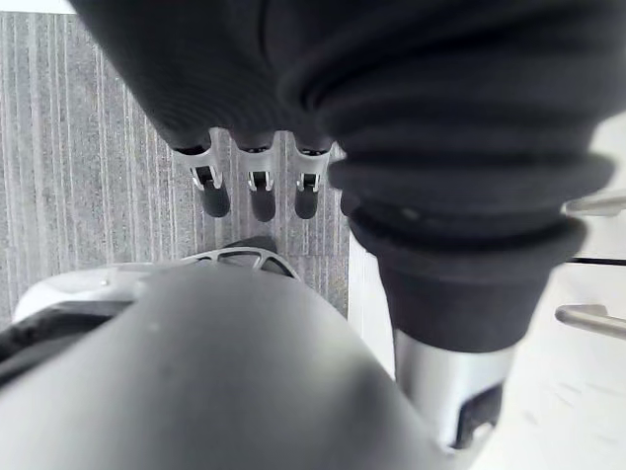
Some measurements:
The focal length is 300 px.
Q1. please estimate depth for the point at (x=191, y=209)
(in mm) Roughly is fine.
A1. 614

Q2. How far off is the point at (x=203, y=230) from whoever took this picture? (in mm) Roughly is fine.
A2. 620

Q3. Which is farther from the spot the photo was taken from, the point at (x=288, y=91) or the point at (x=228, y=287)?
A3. point at (x=228, y=287)

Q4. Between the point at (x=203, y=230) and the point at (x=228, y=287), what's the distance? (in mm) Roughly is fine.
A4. 479

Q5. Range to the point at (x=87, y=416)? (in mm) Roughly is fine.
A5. 71

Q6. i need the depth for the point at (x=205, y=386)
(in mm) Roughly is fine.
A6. 75

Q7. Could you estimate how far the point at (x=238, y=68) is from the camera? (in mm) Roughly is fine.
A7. 65

